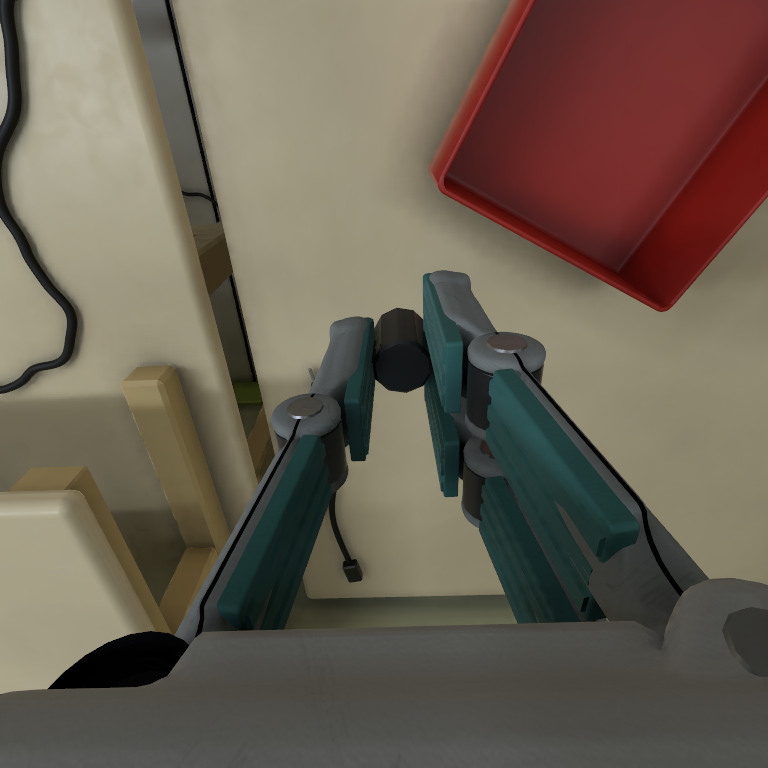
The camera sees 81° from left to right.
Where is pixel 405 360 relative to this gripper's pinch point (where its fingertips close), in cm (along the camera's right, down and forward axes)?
(0.1, -0.2, -0.1)

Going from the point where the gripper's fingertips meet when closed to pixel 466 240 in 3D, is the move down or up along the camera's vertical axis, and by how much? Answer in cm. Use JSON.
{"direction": "up", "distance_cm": 12.3}

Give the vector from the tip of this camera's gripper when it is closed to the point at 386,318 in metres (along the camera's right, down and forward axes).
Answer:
(-0.004, -0.016, 0.014)

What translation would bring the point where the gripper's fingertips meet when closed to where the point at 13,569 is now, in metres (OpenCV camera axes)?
(-0.239, 0.122, 0.156)

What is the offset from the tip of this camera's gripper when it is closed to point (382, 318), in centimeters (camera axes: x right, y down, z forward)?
(-0.5, -1.6, 1.5)

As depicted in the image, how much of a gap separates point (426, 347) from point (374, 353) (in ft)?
0.050

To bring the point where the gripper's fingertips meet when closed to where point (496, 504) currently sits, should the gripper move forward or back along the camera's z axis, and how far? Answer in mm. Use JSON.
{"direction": "back", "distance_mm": 40}

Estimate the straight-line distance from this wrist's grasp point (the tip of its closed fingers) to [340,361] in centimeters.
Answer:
2.2

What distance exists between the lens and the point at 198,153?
97.9 centimetres

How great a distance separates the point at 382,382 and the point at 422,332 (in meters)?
0.020

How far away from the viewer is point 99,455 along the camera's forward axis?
49.2cm

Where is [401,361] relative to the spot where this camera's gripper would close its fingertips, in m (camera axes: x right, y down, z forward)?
(0.000, -0.002, -0.001)

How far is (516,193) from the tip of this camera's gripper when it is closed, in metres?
0.310

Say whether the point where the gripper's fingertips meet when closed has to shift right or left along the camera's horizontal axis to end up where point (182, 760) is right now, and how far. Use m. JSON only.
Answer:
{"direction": "left", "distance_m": 0.019}

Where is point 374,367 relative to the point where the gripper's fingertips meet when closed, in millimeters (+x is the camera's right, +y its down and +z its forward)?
(-8, 0, 0)

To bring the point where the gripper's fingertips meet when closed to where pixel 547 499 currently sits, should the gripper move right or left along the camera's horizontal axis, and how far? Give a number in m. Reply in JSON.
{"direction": "right", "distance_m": 0.019}

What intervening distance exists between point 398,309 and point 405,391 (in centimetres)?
2.9

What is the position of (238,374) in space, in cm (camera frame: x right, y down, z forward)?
(-40.5, -2.6, 125.9)

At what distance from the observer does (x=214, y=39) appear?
331 millimetres

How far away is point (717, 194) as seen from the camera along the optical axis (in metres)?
0.335
